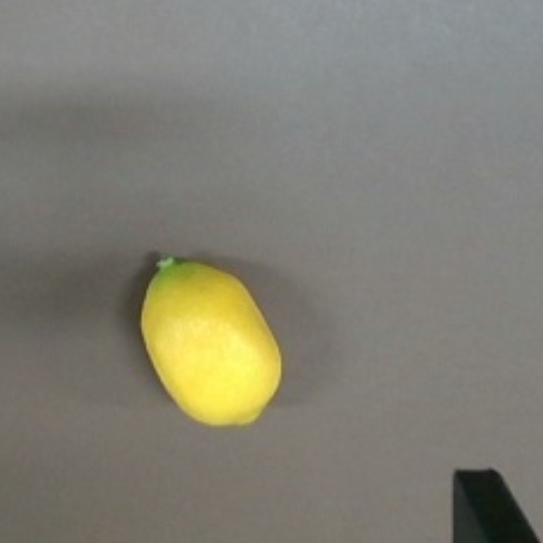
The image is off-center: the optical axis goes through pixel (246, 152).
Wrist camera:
Operator: What is the 3D position of the lemon relative to the camera, given as x, y, z in centimeters with axes x forward, y right, z up?
Robot: 43.6, -1.7, -9.1
